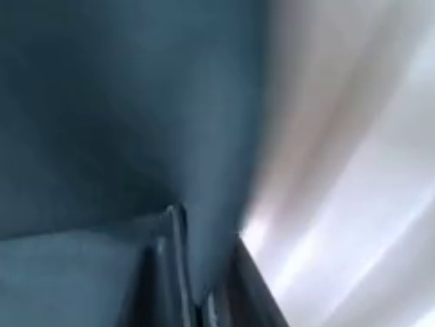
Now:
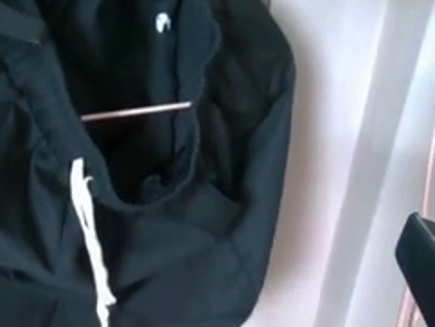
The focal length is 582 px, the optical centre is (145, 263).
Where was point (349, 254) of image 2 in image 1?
[361, 104]
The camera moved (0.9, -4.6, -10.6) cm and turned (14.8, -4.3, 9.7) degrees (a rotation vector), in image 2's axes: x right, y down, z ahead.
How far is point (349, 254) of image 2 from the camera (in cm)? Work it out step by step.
In image 1: (361, 104)
Lens distortion: small
With the camera's turn undone = (361, 104) rotated by (-14.8, 4.3, -9.7) degrees = (384, 218)
Disparity in y = 218 - 254 = -36 px
Pixels from centre = 218 - 263 = -45 px
Depth = (focal length * move down - pixels from centre * move ahead) / disparity = (582 * (-4.6) - (-45) * (-10.6)) / (-36) = (-2677.2 - 477) / (-36) = -3154.2 / (-36) = 87.6 cm
